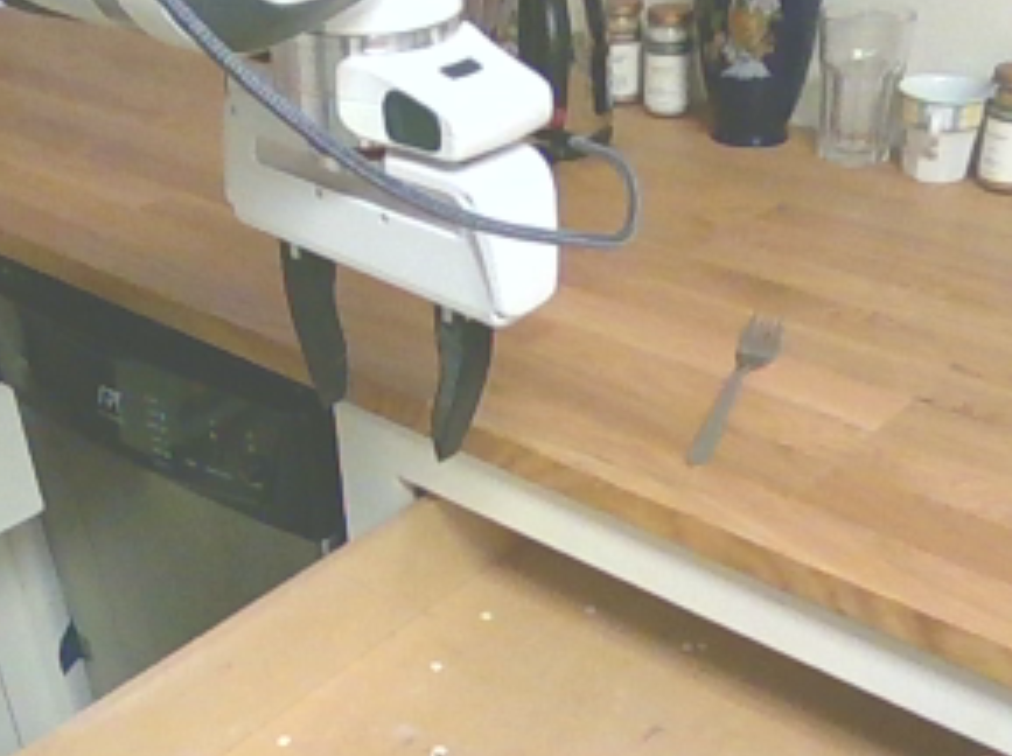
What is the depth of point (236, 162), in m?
0.70
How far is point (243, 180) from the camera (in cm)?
70.1
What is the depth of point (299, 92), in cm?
60.3
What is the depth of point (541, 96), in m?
0.60
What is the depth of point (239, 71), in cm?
68.8
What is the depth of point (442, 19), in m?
0.60
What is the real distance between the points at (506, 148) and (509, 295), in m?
0.06
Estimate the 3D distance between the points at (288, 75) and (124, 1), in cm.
10.2
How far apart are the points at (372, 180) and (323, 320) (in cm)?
10.7
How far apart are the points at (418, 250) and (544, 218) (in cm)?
6.4
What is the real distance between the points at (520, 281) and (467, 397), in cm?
9.5
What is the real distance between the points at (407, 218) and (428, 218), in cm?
1.4
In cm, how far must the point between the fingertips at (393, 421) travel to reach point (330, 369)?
4.5
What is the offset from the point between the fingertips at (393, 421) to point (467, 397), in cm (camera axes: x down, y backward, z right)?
-1.1, 4.8, 4.2
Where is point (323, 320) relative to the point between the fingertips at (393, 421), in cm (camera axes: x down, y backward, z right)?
-5.3, 1.2, -3.6
